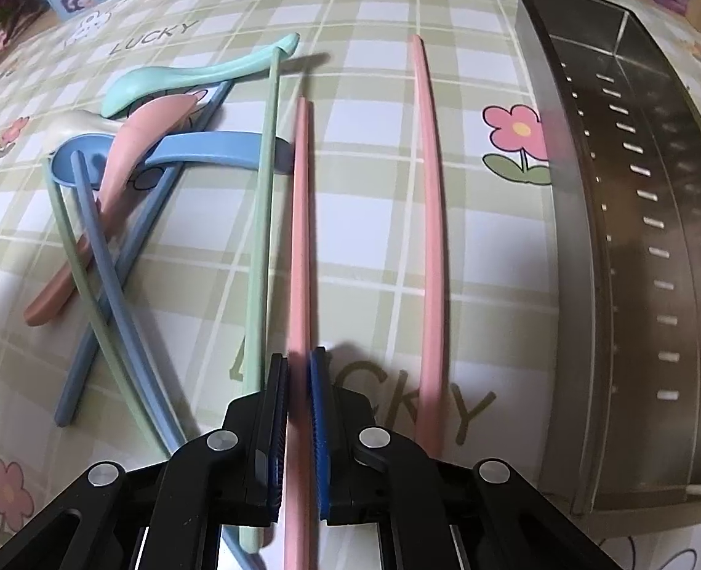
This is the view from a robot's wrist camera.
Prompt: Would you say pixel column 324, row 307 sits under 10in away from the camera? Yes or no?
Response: Yes.

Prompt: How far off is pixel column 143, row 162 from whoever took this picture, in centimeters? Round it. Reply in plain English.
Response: Relative to the camera, pixel column 143, row 162 sits at a depth of 16cm.

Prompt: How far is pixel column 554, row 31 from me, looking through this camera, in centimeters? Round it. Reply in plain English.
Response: From the lens, pixel column 554, row 31 is about 20cm away.

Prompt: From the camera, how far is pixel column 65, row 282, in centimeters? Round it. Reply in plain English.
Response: Looking through the camera, pixel column 65, row 282 is about 15cm away.

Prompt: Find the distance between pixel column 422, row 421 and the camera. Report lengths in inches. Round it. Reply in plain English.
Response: In this image, the depth of pixel column 422, row 421 is roughly 5in.

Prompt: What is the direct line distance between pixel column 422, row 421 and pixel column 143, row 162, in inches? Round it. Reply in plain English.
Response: The straight-line distance between pixel column 422, row 421 and pixel column 143, row 162 is 7in.

